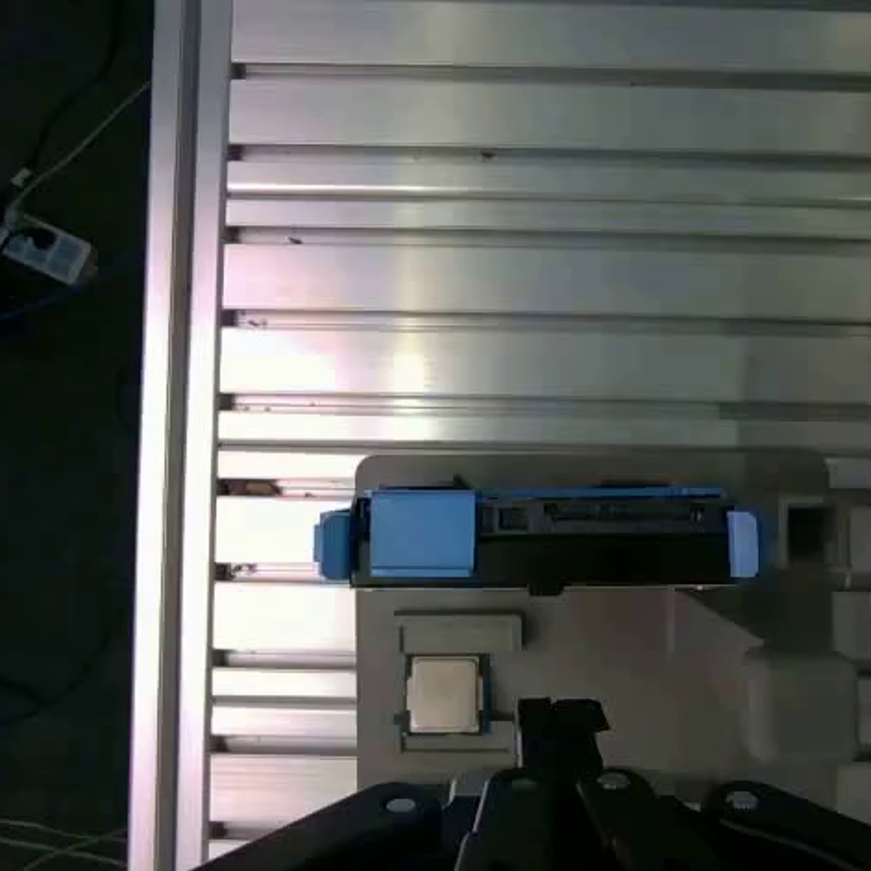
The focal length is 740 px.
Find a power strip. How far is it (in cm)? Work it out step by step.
Pixel: (65, 257)
Opposite edges: (13, 258), (32, 216)
Size in pixels = sqrt((32 - 13)^2 + (258 - 216)^2) = 46 px
True size ≈ 7.4 cm
Depth = focal length * true size / size in pixels = 740 * 7.4 / 46 = 119.0 cm
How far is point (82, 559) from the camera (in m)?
1.170
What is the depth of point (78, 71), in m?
1.206
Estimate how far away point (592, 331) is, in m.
0.348
